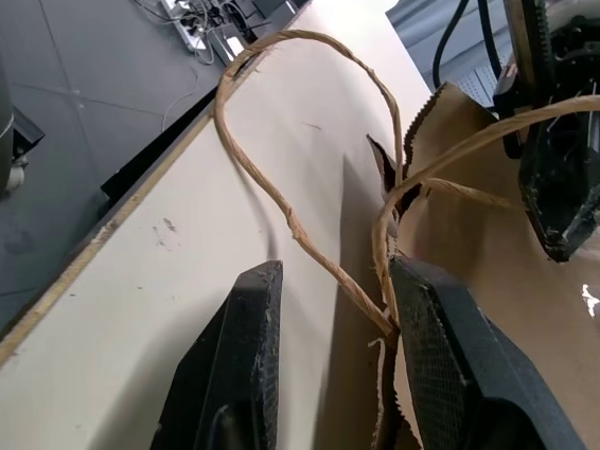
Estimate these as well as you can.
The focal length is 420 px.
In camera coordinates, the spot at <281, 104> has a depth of 183 mm.
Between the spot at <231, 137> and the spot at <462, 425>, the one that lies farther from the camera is the spot at <231, 137>.
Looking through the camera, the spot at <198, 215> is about 116 mm away.
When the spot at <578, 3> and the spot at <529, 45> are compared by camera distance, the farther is the spot at <578, 3>.
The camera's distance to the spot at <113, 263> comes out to 88 mm.
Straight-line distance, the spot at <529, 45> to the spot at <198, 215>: 134 mm.
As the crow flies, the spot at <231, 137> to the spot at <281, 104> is 50 mm.
